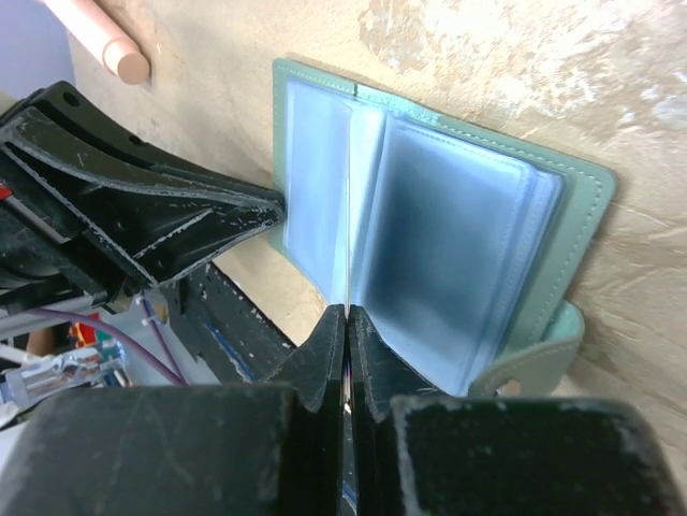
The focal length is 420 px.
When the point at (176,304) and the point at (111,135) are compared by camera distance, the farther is the point at (176,304).
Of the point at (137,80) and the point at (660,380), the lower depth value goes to the point at (660,380).
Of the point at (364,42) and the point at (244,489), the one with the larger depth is the point at (364,42).
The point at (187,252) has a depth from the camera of 23.0 cm.
